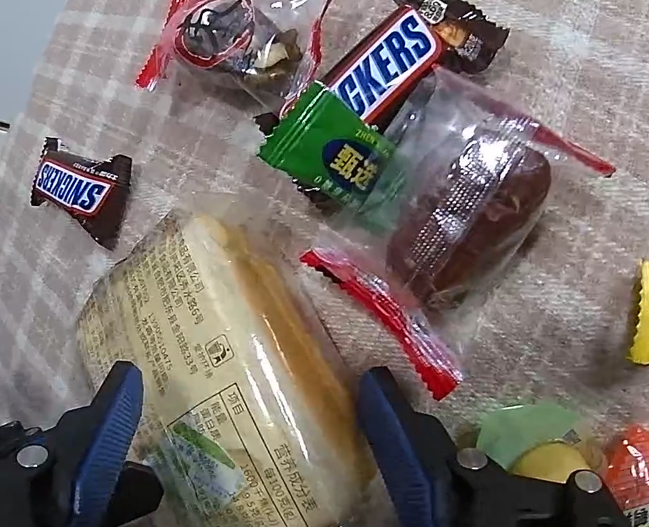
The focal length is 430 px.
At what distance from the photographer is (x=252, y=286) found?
118 millimetres

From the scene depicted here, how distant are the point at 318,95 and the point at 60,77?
0.204 m

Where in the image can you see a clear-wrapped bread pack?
(215, 325)

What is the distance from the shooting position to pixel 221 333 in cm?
11.1

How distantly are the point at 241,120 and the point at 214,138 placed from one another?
0.53 inches

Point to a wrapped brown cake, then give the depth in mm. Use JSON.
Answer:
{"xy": [474, 220], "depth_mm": 90}

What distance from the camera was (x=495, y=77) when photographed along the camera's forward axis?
11.8 centimetres

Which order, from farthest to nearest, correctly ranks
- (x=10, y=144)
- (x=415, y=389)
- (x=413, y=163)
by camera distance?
(x=10, y=144) > (x=415, y=389) > (x=413, y=163)

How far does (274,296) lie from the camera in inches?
4.82

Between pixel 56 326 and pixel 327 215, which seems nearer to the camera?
pixel 327 215

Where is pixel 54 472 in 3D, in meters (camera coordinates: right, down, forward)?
(-0.050, 0.041, 0.064)

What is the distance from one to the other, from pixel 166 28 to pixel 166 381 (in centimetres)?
13.9

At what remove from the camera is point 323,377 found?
115 mm

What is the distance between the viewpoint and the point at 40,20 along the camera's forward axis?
0.741 feet

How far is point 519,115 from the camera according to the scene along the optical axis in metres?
0.089

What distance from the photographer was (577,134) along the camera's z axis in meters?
0.108

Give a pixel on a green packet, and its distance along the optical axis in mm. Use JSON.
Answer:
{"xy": [334, 164], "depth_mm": 112}

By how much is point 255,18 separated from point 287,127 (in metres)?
0.053

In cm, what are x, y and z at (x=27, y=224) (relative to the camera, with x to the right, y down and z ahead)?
(-17.6, -2.4, 21.3)

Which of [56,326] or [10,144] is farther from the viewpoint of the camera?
[10,144]
